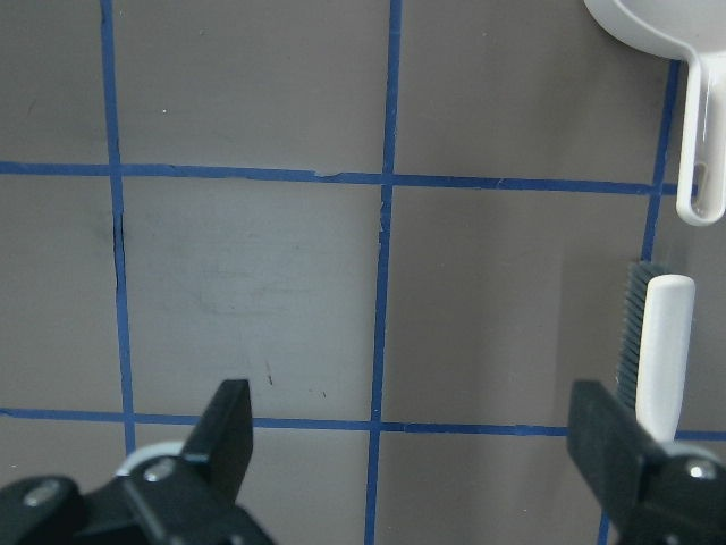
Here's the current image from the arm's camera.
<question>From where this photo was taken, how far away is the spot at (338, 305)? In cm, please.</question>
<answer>Maybe 47.3 cm.</answer>
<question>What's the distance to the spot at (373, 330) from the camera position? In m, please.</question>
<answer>0.477 m from the camera.</answer>
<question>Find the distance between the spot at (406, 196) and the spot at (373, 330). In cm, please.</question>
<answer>Looks like 12.4 cm.</answer>
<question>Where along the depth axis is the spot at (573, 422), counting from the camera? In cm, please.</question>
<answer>The camera is 13.6 cm from the spot at (573, 422).</answer>
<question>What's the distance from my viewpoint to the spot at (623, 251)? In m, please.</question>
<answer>Its depth is about 0.474 m.</answer>
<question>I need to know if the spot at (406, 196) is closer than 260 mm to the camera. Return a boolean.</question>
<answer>False</answer>
